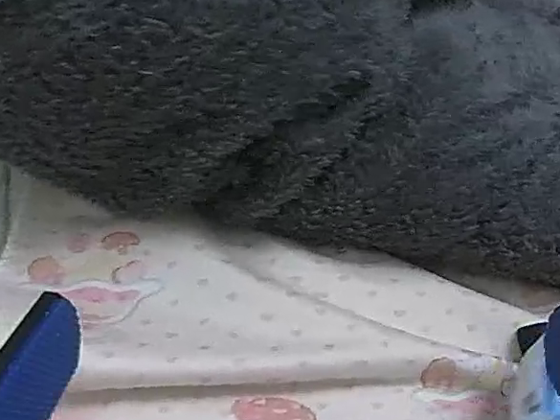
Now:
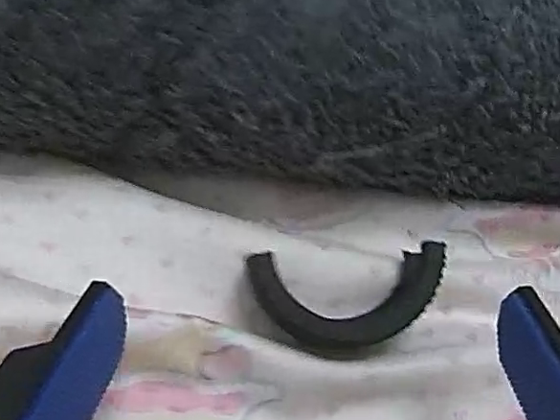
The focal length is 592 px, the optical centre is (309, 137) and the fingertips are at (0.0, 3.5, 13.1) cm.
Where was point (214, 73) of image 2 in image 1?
[521, 217]
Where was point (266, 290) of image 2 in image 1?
[527, 347]
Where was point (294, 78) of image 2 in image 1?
out of view
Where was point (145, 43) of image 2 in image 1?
[486, 195]
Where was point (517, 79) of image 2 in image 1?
out of view
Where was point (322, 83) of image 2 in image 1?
out of view
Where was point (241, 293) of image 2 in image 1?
[513, 348]
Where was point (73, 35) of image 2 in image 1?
[445, 183]
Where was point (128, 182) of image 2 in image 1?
[438, 275]
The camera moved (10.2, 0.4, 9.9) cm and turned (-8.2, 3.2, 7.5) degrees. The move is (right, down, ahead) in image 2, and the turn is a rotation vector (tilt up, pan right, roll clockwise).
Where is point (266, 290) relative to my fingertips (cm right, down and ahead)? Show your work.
Same point in image 1: (527, 347)
Lens distortion: too large to triangulate
Depth by eye ~ 13.4 cm
Right of the camera = (x - centre x) * depth / focal length = (266 - 309) * 13.4 / 592 = -1.0 cm
Down from the camera = (y - centre y) * depth / focal length = (290 - 137) * 13.4 / 592 = 3.5 cm
From the fingertips = (right, down, depth) - fingertips = (-1.0, 3.5, 13.4) - (0.0, 3.5, 13.1) = (-1.0, 0.0, 0.3) cm
Between the fingers? yes
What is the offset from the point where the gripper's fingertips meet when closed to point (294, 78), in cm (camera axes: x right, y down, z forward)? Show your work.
Same point in image 1: out of view, so can't triangulate
Depth by eye ~ 14.9 cm
Right of the camera = (x - centre x) * depth / focal length = (294 - 309) * 14.9 / 592 = -0.4 cm
Down from the camera = (y - centre y) * depth / focal length = (78 - 137) * 14.9 / 592 = -1.5 cm
From the fingertips = (right, down, depth) - fingertips = (-0.4, -1.5, 14.9) - (0.0, 3.5, 13.1) = (-0.4, -5.0, 1.8) cm
Between the fingers? no
